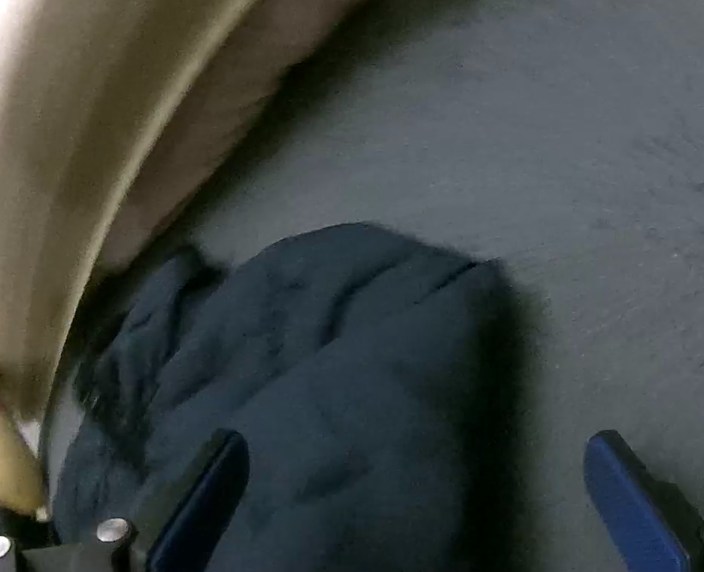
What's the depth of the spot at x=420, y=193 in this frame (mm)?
240 mm.
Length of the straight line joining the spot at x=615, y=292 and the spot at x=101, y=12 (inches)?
14.9 in.
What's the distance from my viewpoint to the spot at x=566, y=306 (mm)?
160 mm.
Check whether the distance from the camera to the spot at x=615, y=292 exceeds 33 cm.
No.
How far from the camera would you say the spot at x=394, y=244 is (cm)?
19.0 cm.
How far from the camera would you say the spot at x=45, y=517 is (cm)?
46.0 cm.
